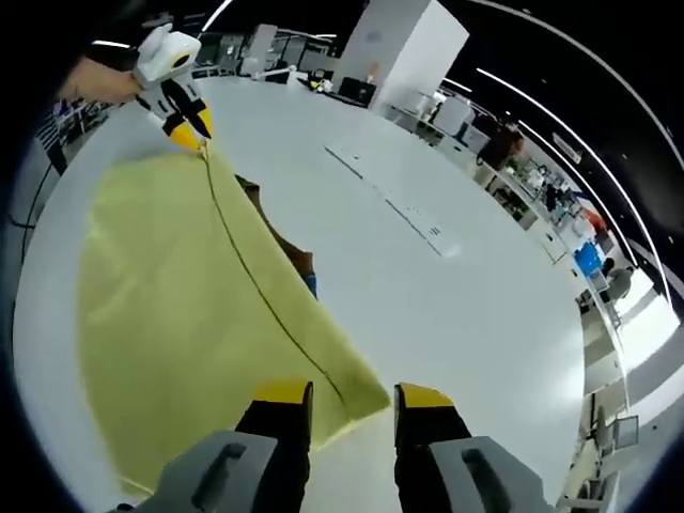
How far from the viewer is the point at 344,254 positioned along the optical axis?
8.43 inches

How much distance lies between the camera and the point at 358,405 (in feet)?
0.399

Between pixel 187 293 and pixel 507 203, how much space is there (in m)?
5.041

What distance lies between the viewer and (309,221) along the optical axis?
22.5 centimetres

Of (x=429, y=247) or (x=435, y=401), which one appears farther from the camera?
(x=429, y=247)

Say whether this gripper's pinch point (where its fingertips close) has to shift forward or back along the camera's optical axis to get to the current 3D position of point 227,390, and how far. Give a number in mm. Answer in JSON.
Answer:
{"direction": "back", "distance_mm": 22}

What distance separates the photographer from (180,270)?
137 millimetres

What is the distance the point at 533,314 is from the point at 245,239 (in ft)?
1.443

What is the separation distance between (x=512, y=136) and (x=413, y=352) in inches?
94.11

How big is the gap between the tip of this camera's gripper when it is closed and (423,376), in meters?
0.065

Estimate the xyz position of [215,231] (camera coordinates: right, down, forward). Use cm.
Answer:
(-11.8, -4.1, 17.0)

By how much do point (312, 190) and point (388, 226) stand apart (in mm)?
104

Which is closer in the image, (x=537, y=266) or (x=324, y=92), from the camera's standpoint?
(x=537, y=266)

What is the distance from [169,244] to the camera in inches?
5.71

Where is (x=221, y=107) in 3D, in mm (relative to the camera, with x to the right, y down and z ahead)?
(-345, -459, 403)

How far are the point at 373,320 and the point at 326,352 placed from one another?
56 mm

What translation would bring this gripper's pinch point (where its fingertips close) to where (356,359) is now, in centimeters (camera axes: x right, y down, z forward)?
(-0.8, -0.6, 0.3)

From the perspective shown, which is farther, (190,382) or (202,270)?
(202,270)

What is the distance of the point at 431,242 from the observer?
28.7 centimetres

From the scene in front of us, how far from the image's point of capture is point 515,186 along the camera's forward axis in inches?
69.31

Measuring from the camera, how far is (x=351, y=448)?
11.4cm

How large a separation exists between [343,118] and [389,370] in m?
0.736

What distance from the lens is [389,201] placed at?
31.3cm

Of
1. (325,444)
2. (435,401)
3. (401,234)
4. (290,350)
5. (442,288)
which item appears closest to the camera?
(435,401)

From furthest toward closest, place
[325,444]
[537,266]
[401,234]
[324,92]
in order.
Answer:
[324,92] → [537,266] → [401,234] → [325,444]

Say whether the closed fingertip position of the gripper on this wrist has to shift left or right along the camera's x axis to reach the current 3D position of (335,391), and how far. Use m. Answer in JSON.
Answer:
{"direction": "left", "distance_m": 0.021}

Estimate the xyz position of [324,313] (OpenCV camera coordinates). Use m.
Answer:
(-0.017, 0.024, 0.148)
